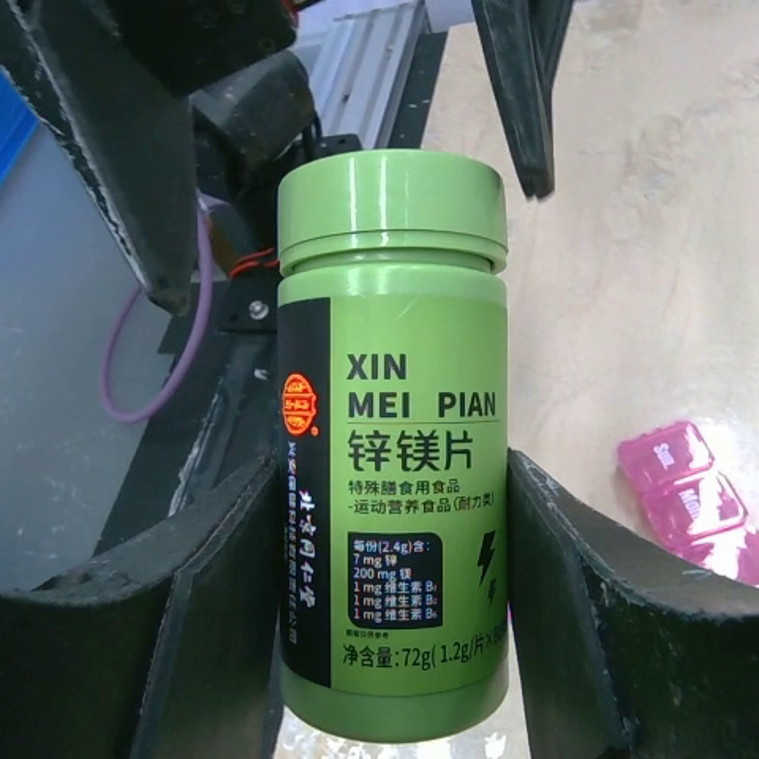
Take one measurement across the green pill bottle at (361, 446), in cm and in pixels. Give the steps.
Real size ~ 4.4 cm
Opposite edges: (280, 446), (506, 446)
Apparent size = 506 - 280 = 226 px
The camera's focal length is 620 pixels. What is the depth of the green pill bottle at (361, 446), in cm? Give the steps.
Distance = focal length * real size / apparent size = 620 * 4.4 / 226 = 12.1 cm
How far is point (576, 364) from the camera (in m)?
0.36
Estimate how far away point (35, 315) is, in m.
0.53
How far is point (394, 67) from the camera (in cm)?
56.7
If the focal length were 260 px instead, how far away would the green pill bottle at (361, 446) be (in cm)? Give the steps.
Distance = focal length * real size / apparent size = 260 * 4.4 / 226 = 5.1 cm
